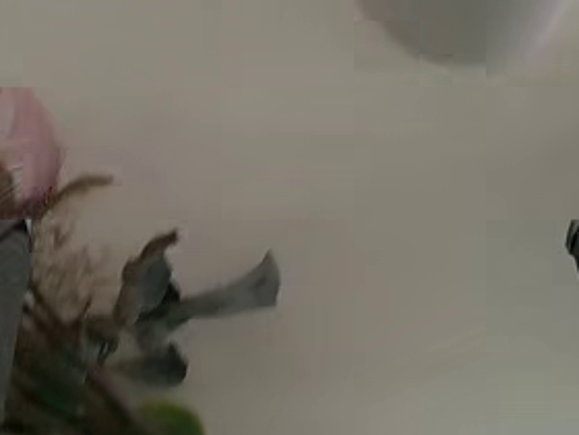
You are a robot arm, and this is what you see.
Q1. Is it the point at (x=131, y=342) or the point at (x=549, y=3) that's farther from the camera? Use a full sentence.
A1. Between the point at (x=131, y=342) and the point at (x=549, y=3), the more distant from the lens is the point at (x=549, y=3).

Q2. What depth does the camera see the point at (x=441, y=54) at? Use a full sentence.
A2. From the viewpoint of this photo, the point at (x=441, y=54) is 11.6 inches away.

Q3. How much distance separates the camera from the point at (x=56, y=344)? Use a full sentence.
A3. From the look of it, the point at (x=56, y=344) is 8.3 inches from the camera.

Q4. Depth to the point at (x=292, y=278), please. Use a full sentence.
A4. The point at (x=292, y=278) appears at a camera distance of 9.9 inches.

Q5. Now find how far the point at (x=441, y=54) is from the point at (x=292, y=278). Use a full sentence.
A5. Going straight from the point at (x=292, y=278) to the point at (x=441, y=54) covers 4.1 inches.

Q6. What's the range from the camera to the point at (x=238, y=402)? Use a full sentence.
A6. From where the picture was taken, the point at (x=238, y=402) is about 9.2 inches away.

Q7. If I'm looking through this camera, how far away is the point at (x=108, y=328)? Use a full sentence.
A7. From the lens, the point at (x=108, y=328) is about 8.8 inches away.

